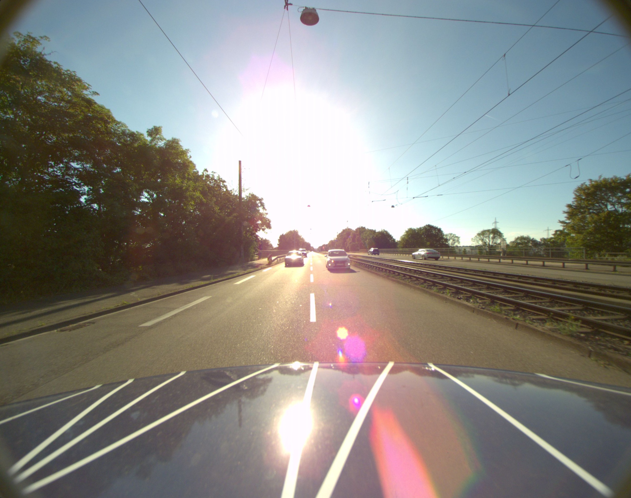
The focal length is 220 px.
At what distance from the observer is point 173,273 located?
45.2 feet

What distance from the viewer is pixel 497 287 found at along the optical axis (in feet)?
26.1

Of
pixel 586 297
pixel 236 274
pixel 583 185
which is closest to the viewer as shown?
pixel 586 297

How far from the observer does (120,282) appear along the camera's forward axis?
33.9 ft

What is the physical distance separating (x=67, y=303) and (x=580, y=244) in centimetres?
3430

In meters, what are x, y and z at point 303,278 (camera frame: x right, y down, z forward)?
(-0.76, 1.55, 12.61)

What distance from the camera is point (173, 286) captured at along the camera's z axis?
33.8ft

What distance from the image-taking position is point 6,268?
680cm

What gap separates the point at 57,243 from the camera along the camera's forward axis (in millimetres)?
7909

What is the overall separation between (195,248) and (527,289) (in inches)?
721

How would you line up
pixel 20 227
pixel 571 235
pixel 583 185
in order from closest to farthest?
pixel 20 227, pixel 583 185, pixel 571 235

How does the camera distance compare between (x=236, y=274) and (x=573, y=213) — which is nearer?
(x=236, y=274)

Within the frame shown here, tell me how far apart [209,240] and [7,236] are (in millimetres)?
12027

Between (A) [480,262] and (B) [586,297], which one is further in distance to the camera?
(A) [480,262]

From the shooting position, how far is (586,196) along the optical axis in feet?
64.9

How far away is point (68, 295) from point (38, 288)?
2.50ft

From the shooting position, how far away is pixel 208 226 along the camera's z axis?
59.0ft

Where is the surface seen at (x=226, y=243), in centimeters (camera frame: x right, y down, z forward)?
(-848, -73, 2079)

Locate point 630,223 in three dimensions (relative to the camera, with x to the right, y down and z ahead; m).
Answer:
(24.13, -2.16, 17.02)

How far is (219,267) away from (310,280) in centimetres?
1078

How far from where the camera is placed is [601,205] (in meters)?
18.9

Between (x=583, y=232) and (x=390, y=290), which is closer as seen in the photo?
(x=390, y=290)

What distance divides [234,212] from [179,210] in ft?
32.6
